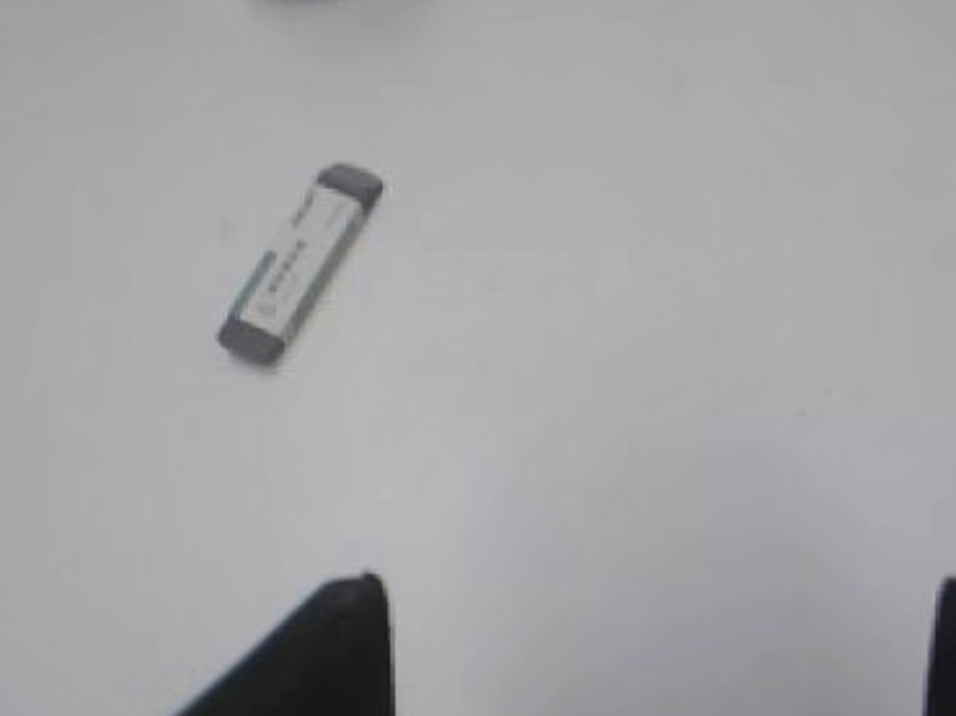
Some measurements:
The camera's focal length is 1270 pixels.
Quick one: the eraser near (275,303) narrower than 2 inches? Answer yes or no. Yes
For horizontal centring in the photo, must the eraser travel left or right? right
